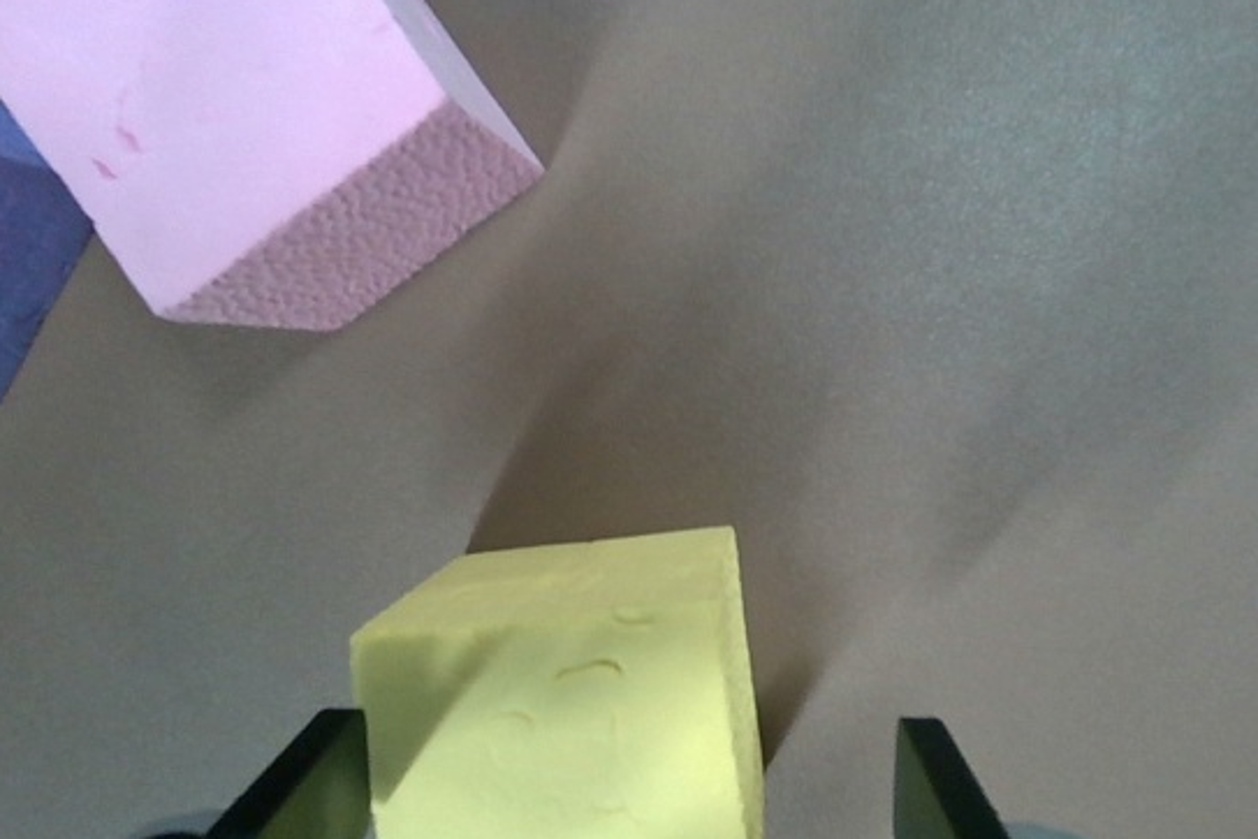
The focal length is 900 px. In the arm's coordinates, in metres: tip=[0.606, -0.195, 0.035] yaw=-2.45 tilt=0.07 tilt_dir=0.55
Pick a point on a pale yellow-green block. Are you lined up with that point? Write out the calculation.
Pale yellow-green block: at (557, 698)
Where the gripper would land: (634, 764)
Error right in the image ≈ -0.010 m
Error up in the image ≈ 0.020 m
Image right, in the arm's axes = (cos(yaw), sin(yaw)) = (cos(-2.45), sin(-2.45)) = (-0.770, -0.638)
Image up, in the arm's axes = (-sin(yaw), cos(yaw)) = (0.638, -0.770)
Move = error right × image right + error up × image up = -0.010 × (-0.770, -0.638) + 0.020 × (0.638, -0.770) = (0.020, -0.009) m
Goal = tip + move = (0.606, -0.195) + (0.020, -0.009) = (0.626, -0.204) m
Distance to move = √(0.020² + (-0.009)²) = 0.022 m
Lined up (within 0.02 m)? 0.022 ≥ 0.02, so no
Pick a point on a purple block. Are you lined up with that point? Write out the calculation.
Purple block: at (17, 230)
Where the gripper would land: (634, 764)
Error right in the image ≈ -0.132 m
Error up in the image ≈ 0.104 m
Image right, in the arm's axes = (cos(yaw), sin(yaw)) = (cos(-2.45), sin(-2.45)) = (-0.770, -0.638)
Image up, in the arm's axes = (-sin(yaw), cos(yaw)) = (0.638, -0.770)
Move = error right × image right + error up × image up = -0.132 × (-0.770, -0.638) + 0.104 × (0.638, -0.770) = (0.168, 0.004) m
Goal = tip + move = (0.606, -0.195) + (0.168, 0.004) = (0.774, -0.191) m
Distance to move = √(0.168² + 0.004²) = 0.168 m
Lined up (within 0.02 m)? 0.168 ≥ 0.02, so no
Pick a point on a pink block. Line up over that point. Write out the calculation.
Pink block: at (211, 49)
Where the gripper would land: (634, 764)
Error right in the image ≈ -0.061 m
Error up in the image ≈ 0.124 m
Image right, in the arm's axes = (cos(yaw), sin(yaw)) = (cos(-2.45), sin(-2.45)) = (-0.770, -0.638)
Image up, in the arm's axes = (-sin(yaw), cos(yaw)) = (0.638, -0.770)
Move = error right × image right + error up × image up = -0.061 × (-0.770, -0.638) + 0.124 × (0.638, -0.770) = (0.126, -0.057) m
Goal = tip + move = (0.606, -0.195) + (0.126, -0.057) = (0.732, -0.252) m
Distance to move = √(0.126² + (-0.057)²) = 0.138 m
Lined up before the move (within 0.02 m)? 0.138 ≥ 0.02, so no
